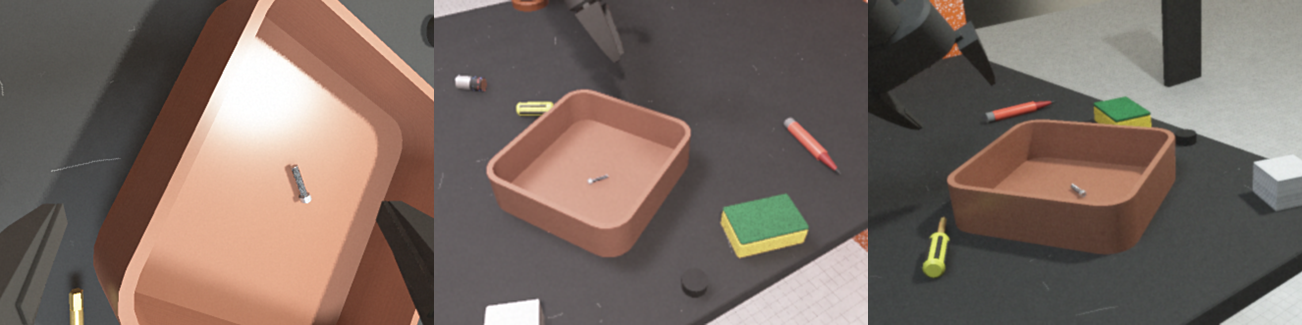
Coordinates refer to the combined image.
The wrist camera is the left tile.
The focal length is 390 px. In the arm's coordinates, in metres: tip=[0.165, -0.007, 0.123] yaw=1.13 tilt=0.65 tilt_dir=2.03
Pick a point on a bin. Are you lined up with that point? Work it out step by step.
Bin: at (245, 213)
Going straight down, the gripper lands at: (120, 153)
Offset right in the image ≈ 0.094 m
Offset up in the image ≈ -0.052 m
Image right, in the arm's axes = (cos(yaw), sin(yaw)) = (cos(1.13), sin(1.13)) = (0.427, 0.904)
Image up, in the arm's axes = (-sin(yaw), cos(yaw)) = (-0.904, 0.427)
Move = offset right × image right + offset up × image up = 0.094 × (0.427, 0.904) + (-0.052) × (-0.904, 0.427) = (0.087, 0.063) m
New position = tip + move = (0.165, -0.007) + (0.087, 0.063) = (0.252, 0.056) m
Length of the move = √(0.087² + 0.063²) = 0.107 m
Lined up (within 0.02 m)? 0.107 ≥ 0.02, so no
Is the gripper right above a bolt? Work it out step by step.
Bolt: at (301, 185)
Going straight down, the gripper lands at: (120, 153)
Offset right in the image ≈ 0.141 m
Offset up in the image ≈ -0.034 m
Image right, in the arm's axes = (cos(yaw), sin(yaw)) = (cos(1.13), sin(1.13)) = (0.427, 0.904)
Image up, in the arm's axes = (-sin(yaw), cos(yaw)) = (-0.904, 0.427)
Move = offset right × image right + offset up × image up = 0.141 × (0.427, 0.904) + (-0.034) × (-0.904, 0.427) = (0.091, 0.113) m
New position = tip + move = (0.165, -0.007) + (0.091, 0.113) = (0.256, 0.106) m
Length of the move = √(0.091² + 0.113²) = 0.145 m
Lined up (within 0.02 m)? 0.145 ≥ 0.02, so no
